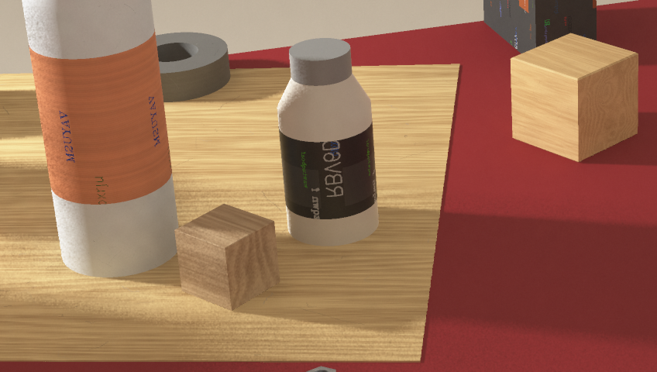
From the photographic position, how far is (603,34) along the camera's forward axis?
1100mm

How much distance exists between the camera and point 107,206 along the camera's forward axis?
32.90 inches

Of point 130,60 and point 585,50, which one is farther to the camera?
point 585,50

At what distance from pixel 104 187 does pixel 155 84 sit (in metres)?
0.055

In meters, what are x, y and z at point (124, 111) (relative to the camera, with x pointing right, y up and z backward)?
(-0.096, 0.035, -0.818)

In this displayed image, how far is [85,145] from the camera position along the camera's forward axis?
82.2 centimetres

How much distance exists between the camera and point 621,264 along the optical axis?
2.720 ft

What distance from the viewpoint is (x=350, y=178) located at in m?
0.852

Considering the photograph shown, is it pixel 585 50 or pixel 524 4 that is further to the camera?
pixel 524 4

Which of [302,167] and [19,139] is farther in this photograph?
[19,139]

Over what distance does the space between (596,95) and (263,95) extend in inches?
8.60

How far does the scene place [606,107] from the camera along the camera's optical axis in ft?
3.067

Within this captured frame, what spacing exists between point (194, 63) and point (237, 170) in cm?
12.0

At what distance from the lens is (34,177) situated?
3.165 feet

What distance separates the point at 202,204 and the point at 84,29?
0.154 metres

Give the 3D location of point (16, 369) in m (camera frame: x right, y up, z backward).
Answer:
(-0.140, -0.082, -0.782)

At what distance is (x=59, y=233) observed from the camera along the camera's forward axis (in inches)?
33.98

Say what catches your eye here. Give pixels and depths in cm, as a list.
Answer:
- bottle [327, 147]: 84.2 cm
